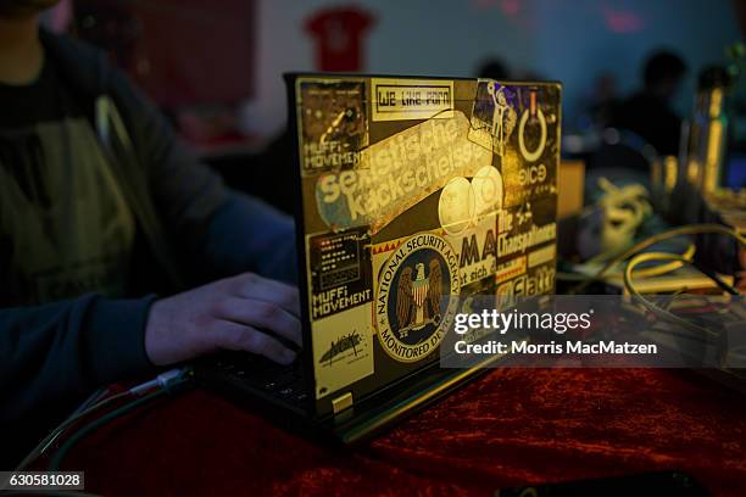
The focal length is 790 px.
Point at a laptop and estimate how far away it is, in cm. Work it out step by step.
Position in the image: (401, 238)
Opposite edges: (299, 428), (489, 81)
Span in the image = √((489 - 299)² + (428 - 81)²) = 396 px
Actual span ≈ 27.4 cm
Distance from the camera = focal length · actual span / span in the image = 790 · 27.4 / 396 = 54.7 cm
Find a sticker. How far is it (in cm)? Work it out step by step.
Position in the image: (399, 173)
Opposite edges: (319, 215), (467, 139)
Span in the image = √((467 - 319)² + (215 - 139)²) = 166 px
Actual span ≈ 11.2 cm
Distance from the camera = focal length · actual span / span in the image = 790 · 11.2 / 166 = 53.3 cm
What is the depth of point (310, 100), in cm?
47.2
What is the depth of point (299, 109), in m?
0.47
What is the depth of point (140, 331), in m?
0.64
